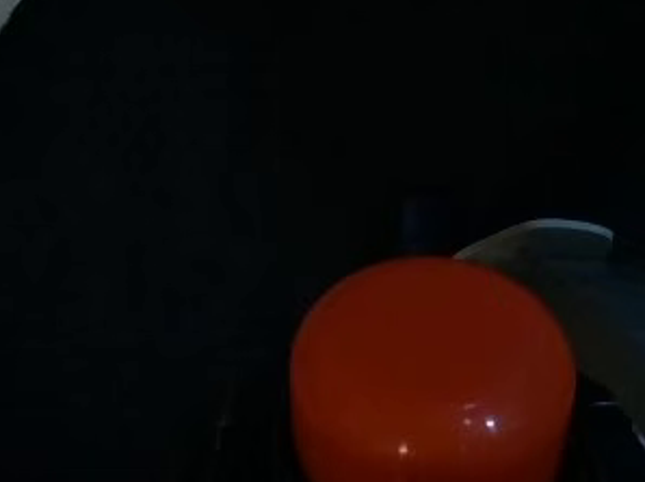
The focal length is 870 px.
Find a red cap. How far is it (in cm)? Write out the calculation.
Location: (436, 375)
Opposite edges: (294, 428), (562, 453)
Apparent span = √((562 − 294)² + (453 − 428)²) = 269 px
Physical span ≈ 2.4 cm
Distance from the camera = focal length × physical span / apparent span = 870 × 2.4 / 269 = 7.8 cm
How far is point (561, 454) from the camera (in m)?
0.08
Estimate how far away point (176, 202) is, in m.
0.53
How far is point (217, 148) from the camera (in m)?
0.52
